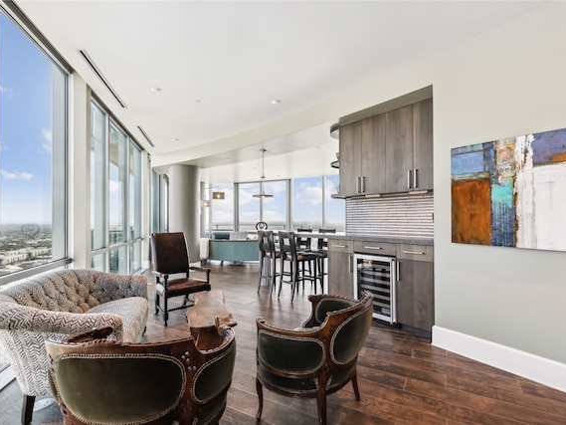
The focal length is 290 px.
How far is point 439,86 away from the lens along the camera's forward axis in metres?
3.06

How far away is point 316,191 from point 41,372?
10704mm

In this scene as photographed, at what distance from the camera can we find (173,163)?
303 inches

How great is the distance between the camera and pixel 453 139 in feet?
9.72

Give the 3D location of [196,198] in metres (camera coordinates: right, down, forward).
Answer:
(-2.39, -0.39, 8.07)

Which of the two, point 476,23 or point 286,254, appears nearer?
point 476,23

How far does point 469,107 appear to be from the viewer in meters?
2.84

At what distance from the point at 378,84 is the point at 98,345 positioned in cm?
374

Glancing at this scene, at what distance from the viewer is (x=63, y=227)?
11.6 feet

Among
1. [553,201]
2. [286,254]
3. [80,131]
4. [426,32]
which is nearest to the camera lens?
[553,201]

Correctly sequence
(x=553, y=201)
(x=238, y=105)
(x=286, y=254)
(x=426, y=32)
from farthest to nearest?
(x=286, y=254), (x=238, y=105), (x=426, y=32), (x=553, y=201)

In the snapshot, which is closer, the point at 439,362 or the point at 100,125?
the point at 439,362

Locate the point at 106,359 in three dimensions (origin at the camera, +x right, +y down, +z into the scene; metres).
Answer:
(-0.70, 0.58, 1.15)

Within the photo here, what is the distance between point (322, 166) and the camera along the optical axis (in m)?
9.66

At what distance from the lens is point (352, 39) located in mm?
2771

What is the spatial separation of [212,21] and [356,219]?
3.32 metres

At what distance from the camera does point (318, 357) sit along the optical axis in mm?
1728

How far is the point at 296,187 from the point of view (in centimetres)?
1233

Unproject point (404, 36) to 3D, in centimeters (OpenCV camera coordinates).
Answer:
(114, -165, 273)

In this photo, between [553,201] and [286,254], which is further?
[286,254]

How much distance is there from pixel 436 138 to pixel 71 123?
433 cm

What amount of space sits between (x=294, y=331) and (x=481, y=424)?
1356mm

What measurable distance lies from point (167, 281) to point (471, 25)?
14.2 ft
